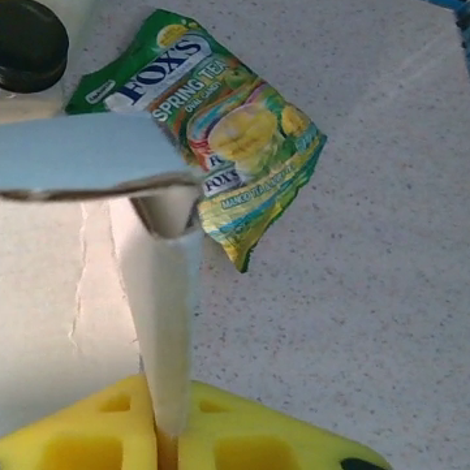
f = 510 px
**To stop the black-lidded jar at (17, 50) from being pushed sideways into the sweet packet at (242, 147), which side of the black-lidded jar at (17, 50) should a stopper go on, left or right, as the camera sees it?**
right

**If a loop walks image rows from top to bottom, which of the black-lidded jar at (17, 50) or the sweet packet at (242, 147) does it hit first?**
the black-lidded jar

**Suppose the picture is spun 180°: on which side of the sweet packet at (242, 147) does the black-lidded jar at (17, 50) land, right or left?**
right

